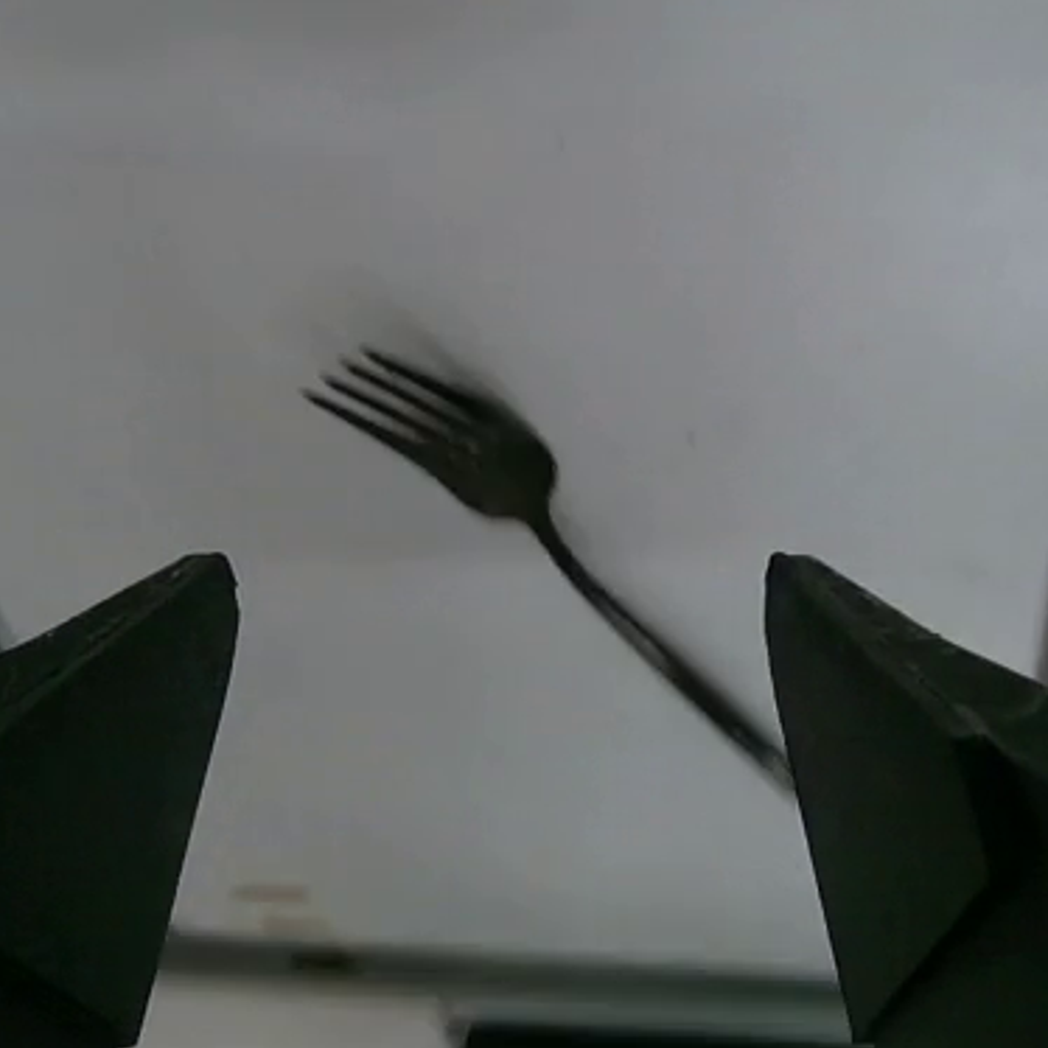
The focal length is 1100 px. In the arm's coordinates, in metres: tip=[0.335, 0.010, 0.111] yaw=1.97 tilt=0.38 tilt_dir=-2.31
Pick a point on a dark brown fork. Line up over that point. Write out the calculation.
Dark brown fork: pixel (455, 430)
Where the gripper would land: (580, 310)
Gap right in the picture ≈ -0.028 m
Gap up in the picture ≈ -0.033 m
Picture right, in the arm's axes = (cos(yaw), sin(yaw)) = (cos(1.97), sin(1.97)) = (-0.389, 0.921)
Picture up, in the arm's axes = (-sin(yaw), cos(yaw)) = (-0.921, -0.389)
Move = gap right × picture right + gap up × picture up = -0.028 × (-0.389, 0.921) + (-0.033) × (-0.921, -0.389) = (0.041, -0.013) m
Goal = tip + move = (0.335, 0.010) + (0.041, -0.013) = (0.376, -0.003) m
Length of the move = √(0.041² + (-0.013)²) = 0.043 m
Already lined up (within 0.02 m)? 0.043 ≥ 0.02, so no
